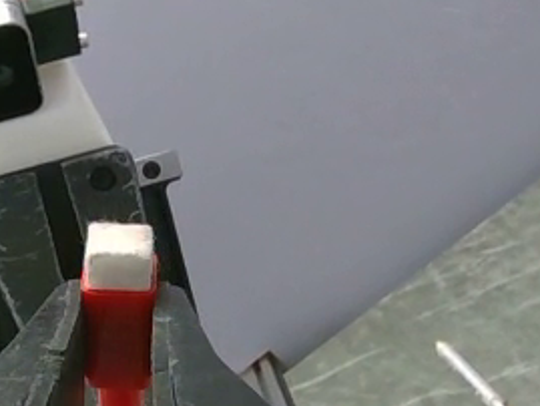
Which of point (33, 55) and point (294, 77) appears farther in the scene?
point (294, 77)

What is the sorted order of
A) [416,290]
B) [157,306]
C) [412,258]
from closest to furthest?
[157,306]
[416,290]
[412,258]

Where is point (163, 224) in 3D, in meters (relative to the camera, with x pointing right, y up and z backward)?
(-0.035, -0.007, -0.256)

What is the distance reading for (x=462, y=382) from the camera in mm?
652

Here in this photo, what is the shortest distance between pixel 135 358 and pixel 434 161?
2.266ft

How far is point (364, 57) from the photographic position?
0.751 meters

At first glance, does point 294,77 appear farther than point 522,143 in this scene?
No

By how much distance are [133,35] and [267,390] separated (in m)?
0.372

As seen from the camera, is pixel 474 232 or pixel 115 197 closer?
pixel 115 197

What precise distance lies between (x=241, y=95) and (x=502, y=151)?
0.873ft

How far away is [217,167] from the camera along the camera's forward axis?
75.4 cm

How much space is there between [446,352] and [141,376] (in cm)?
57.6

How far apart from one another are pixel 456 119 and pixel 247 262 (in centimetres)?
24.2

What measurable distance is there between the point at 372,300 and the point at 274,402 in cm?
14.9

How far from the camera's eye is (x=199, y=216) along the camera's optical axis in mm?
765

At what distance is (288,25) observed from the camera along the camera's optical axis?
725 mm

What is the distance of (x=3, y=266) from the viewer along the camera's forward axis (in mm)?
220

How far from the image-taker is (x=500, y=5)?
0.762m

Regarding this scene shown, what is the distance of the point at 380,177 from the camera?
0.793m

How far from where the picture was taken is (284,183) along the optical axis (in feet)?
2.539

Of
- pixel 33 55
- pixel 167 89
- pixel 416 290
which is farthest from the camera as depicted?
pixel 416 290

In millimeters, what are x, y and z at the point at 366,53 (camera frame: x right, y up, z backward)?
(86, 138, -749)

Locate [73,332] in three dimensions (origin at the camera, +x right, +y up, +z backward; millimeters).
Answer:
(-29, -19, -114)
